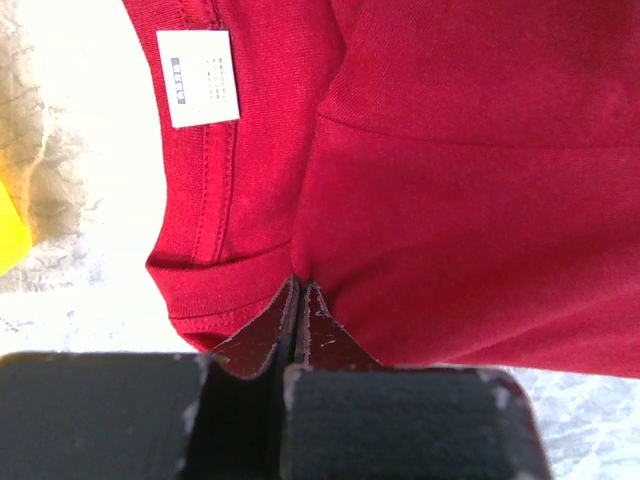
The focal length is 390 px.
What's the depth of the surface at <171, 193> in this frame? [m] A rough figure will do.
0.14 meters

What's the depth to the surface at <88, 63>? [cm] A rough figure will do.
13 centimeters

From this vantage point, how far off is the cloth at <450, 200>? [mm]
130 millimeters

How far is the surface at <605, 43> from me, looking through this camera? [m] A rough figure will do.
0.10 meters

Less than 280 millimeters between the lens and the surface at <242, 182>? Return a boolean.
true

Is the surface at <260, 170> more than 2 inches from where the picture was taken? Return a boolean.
true

